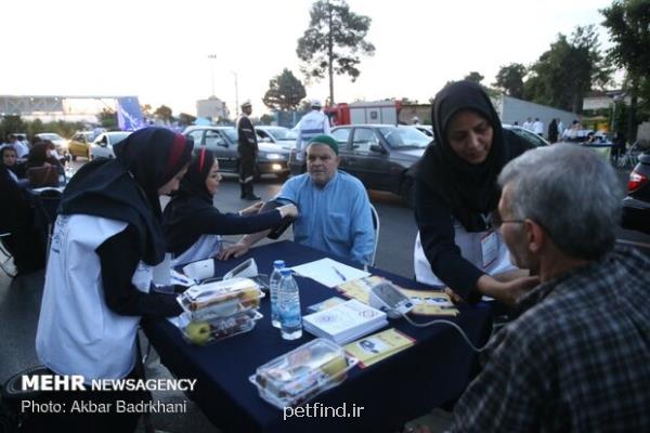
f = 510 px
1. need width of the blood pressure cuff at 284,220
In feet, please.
0.5 feet
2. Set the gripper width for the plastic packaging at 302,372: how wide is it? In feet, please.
0.4 feet
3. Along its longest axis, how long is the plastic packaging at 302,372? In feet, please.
0.8 feet
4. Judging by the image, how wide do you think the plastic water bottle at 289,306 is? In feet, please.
0.2 feet
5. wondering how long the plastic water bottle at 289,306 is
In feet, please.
0.6 feet
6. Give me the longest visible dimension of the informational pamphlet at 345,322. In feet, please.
0.7 feet
